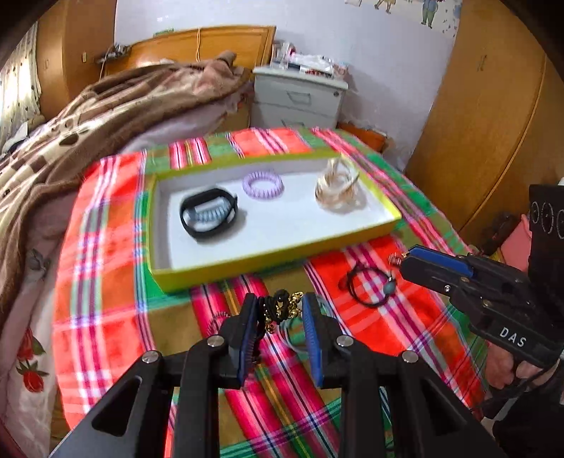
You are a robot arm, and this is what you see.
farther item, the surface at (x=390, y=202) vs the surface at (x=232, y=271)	the surface at (x=390, y=202)
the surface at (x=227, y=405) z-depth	12 cm
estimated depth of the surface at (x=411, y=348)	16 cm
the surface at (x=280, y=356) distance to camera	15 cm
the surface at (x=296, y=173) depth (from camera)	32 cm
